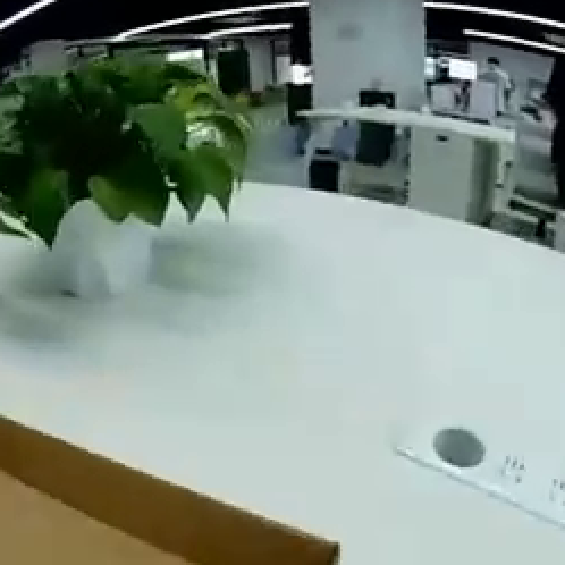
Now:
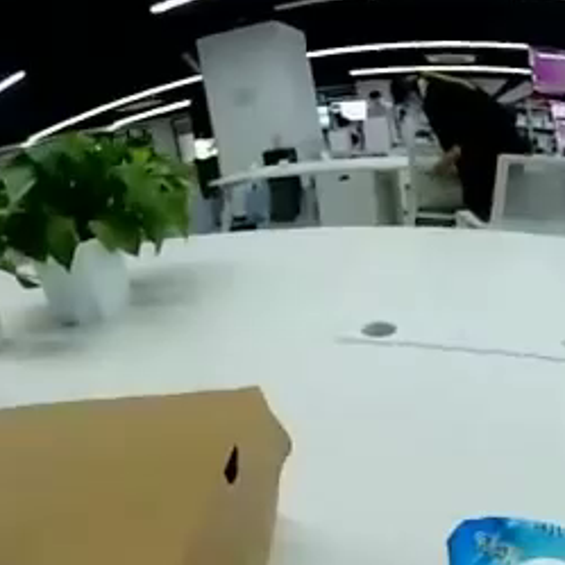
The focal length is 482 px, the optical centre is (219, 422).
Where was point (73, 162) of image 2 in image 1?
[94, 92]
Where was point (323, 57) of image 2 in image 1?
[439, 10]
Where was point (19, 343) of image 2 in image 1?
[4, 307]
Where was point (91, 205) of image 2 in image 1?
[108, 151]
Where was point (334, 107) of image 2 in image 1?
[442, 62]
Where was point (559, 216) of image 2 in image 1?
out of view
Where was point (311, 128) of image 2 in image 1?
[415, 77]
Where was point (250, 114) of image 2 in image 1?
[353, 50]
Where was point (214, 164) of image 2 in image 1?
[307, 92]
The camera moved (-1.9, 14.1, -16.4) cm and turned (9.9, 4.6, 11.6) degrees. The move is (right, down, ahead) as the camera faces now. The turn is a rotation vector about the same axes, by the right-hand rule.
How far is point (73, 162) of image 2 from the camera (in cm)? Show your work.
In image 1: (94, 92)
Lens distortion: too large to triangulate
Depth by eye ≈ 57.1 cm
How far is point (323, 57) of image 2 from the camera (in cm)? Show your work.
In image 1: (439, 10)
Lens distortion: too large to triangulate
Depth by eye ≈ 488.4 cm
